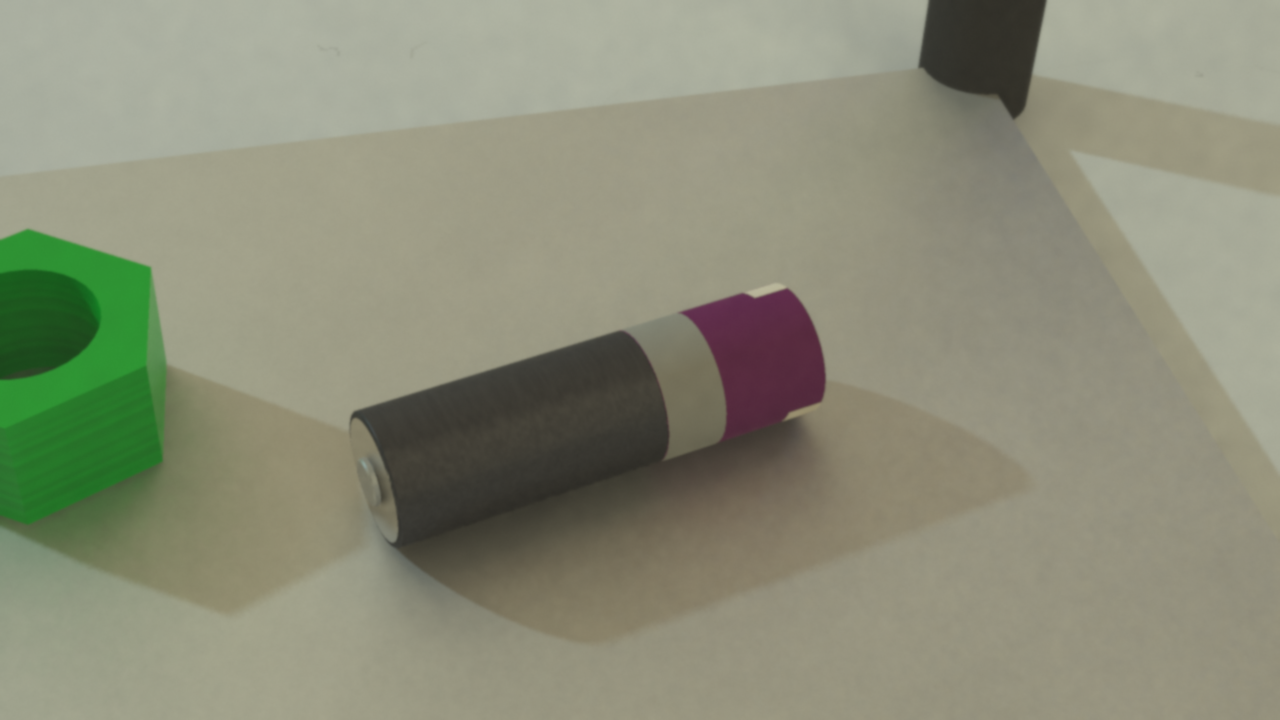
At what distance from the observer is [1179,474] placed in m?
0.32

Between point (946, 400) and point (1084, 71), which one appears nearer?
point (946, 400)

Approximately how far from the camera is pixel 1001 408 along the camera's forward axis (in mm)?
333

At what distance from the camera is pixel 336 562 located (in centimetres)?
30.4

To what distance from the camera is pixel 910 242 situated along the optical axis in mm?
362

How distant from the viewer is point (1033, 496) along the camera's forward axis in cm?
31.9

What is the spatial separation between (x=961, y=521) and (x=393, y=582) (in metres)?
0.09

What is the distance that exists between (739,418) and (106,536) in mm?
95

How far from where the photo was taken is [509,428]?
298mm

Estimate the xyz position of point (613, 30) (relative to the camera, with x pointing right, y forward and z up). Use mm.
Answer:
(-5, 420, 67)

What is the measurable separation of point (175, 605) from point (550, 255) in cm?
9.5

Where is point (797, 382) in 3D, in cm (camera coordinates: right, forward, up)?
(2.4, 31.5, -0.3)

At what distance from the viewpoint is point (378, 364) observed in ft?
1.10

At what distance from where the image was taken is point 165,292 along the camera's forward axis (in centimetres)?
34.6

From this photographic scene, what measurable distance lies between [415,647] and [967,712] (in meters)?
0.08

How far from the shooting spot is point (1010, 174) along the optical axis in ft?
1.24

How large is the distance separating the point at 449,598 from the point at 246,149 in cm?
11.3

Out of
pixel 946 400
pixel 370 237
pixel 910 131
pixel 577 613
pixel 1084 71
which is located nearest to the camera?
pixel 577 613

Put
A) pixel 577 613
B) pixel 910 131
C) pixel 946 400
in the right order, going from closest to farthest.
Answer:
pixel 577 613 < pixel 946 400 < pixel 910 131

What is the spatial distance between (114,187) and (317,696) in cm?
12.0

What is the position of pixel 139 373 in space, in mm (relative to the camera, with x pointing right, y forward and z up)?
(-73, 303, -2)

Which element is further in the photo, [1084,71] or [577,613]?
[1084,71]

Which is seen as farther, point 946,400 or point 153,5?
point 153,5
